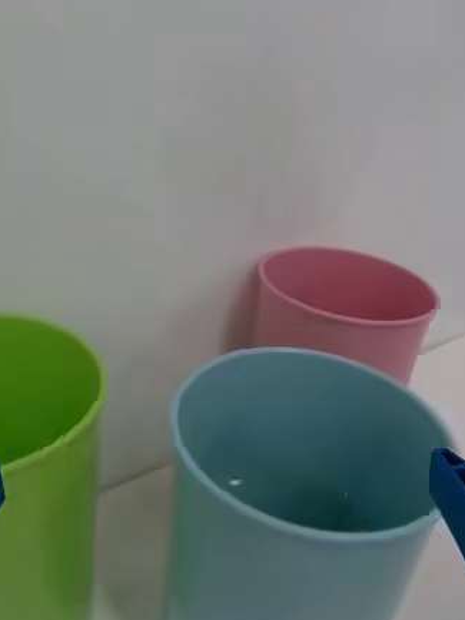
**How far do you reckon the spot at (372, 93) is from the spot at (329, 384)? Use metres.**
approximately 0.305 m

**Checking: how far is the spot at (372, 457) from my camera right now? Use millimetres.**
approximately 388 mm

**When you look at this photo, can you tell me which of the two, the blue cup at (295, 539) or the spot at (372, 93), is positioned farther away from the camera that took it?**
the spot at (372, 93)

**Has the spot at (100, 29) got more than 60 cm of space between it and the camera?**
no

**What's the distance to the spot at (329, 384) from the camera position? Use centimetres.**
approximately 39.4 cm

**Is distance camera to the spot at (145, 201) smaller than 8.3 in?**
no

